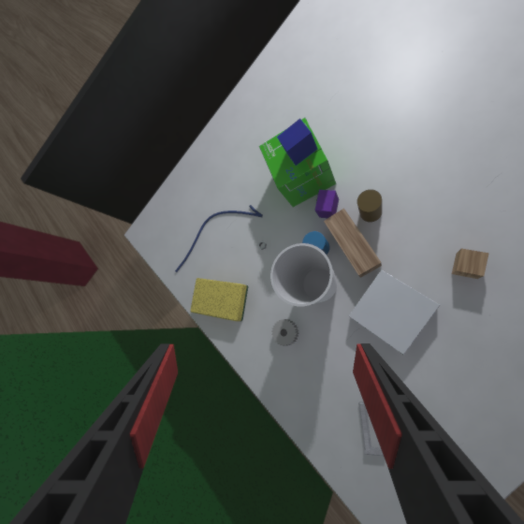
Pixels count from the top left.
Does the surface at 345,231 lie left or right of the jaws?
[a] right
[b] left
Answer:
a
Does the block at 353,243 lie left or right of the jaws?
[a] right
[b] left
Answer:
a
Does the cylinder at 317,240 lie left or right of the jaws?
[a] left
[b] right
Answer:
b
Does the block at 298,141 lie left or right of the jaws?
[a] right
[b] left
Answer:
a
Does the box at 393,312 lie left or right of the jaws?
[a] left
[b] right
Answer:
b
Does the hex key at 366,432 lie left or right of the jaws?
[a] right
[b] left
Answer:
a
